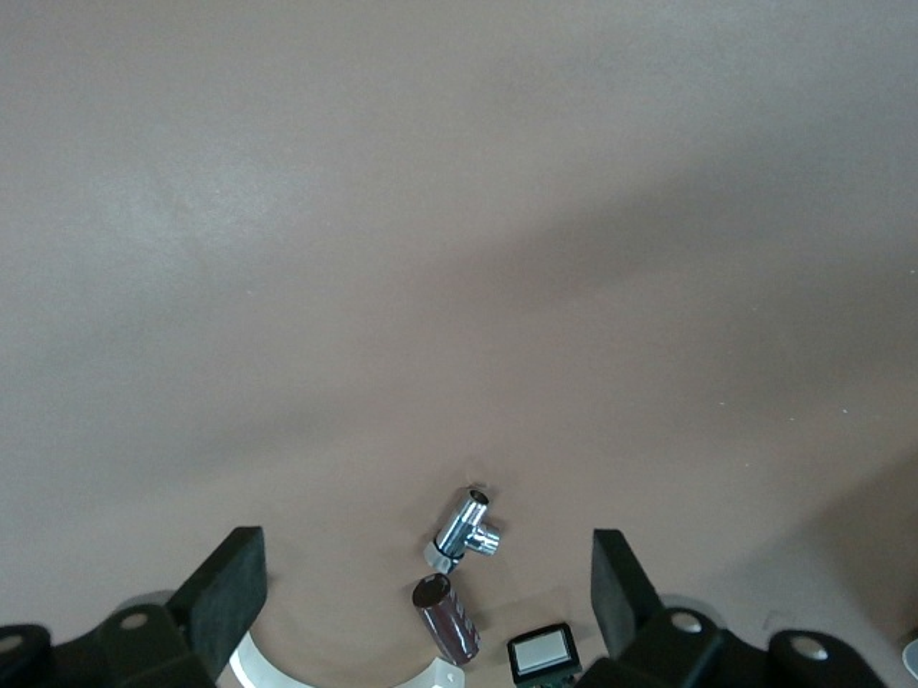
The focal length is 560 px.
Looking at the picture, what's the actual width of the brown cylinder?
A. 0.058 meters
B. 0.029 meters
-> B
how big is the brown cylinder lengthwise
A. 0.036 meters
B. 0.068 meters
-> B
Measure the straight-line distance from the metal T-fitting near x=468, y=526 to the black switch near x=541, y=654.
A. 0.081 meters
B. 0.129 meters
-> B
